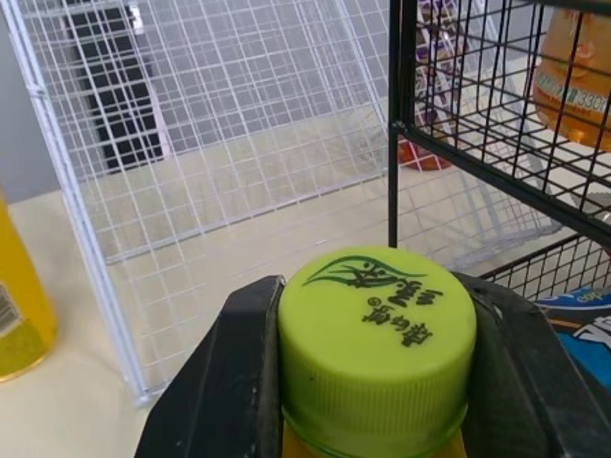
Out of the surface at (419, 144) and the surface at (313, 449), closest to the camera is the surface at (313, 449).
Out of the surface at (367, 336) and the surface at (602, 124), closest to the camera is the surface at (367, 336).
Out of the surface at (37, 95) and the surface at (48, 350), closest to the camera is the surface at (37, 95).
The distance separating the surface at (48, 350) and the surface at (367, 336) is roughly 0.321 m.
From the lens, the surface at (350, 450) is about 0.076 m away.
The surface at (313, 449) and the surface at (419, 144) are 0.160 m apart.
